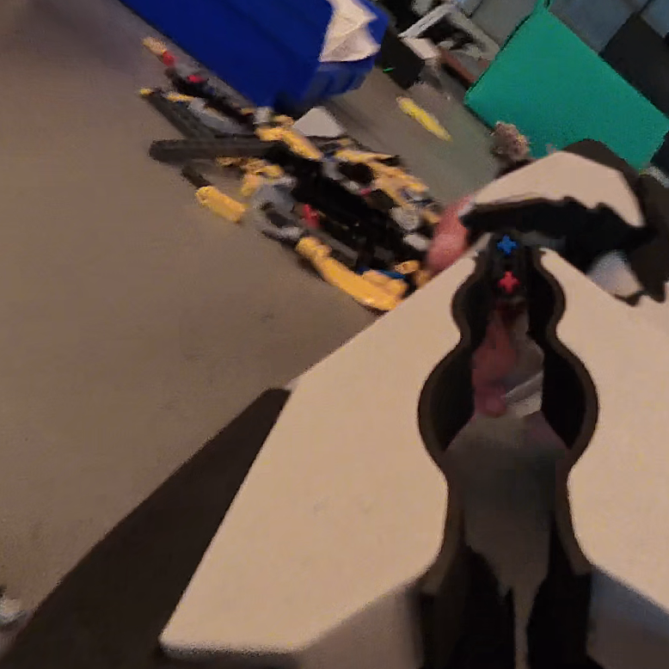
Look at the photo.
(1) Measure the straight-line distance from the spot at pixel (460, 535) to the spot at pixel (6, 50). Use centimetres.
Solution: The spot at pixel (6, 50) lies at a distance from the spot at pixel (460, 535) of about 39.5 cm.
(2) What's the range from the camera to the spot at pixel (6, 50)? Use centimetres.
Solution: Along the camera's viewing axis, the spot at pixel (6, 50) is 39.5 cm out.
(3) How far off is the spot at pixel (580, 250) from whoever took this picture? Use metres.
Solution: Relative to the camera, the spot at pixel (580, 250) sits at a depth of 0.220 m.
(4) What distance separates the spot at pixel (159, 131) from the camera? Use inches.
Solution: The spot at pixel (159, 131) has a depth from the camera of 16.7 in.
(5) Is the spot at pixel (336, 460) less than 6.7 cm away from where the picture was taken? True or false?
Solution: false
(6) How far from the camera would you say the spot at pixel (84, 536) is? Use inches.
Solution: The spot at pixel (84, 536) has a depth from the camera of 8.0 in.
